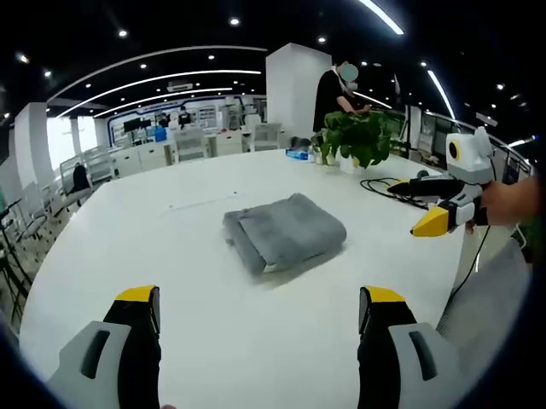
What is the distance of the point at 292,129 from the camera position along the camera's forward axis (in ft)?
10.187

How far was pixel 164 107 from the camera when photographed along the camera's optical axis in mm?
4981

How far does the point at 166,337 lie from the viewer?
16.0 cm

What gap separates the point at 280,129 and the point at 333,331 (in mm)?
3008

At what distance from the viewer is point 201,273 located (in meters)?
0.272

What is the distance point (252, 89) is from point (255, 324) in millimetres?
6949

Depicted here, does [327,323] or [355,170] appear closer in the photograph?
[327,323]

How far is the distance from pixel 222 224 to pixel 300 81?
344.9cm

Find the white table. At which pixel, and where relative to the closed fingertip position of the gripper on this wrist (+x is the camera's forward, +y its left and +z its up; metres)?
(128,256), offset (0.162, 0.285, -0.050)

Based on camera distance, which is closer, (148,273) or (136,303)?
(136,303)

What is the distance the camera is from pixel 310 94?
2.915m

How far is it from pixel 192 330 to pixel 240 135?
2.811 meters

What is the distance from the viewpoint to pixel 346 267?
0.279 metres

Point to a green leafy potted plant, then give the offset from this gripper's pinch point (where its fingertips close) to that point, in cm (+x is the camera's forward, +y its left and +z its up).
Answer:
(363, 136), offset (47.0, -37.8, 32.8)

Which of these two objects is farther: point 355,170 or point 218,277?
point 355,170

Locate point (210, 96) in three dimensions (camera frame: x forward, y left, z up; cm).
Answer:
(536.4, 200.8, 397.1)

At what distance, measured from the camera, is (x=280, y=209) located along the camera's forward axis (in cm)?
38.2

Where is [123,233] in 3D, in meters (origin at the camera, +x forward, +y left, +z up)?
(0.356, 0.369, -0.065)

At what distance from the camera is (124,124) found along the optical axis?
3844 millimetres

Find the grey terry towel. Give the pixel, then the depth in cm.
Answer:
(286,232), 32.0 cm
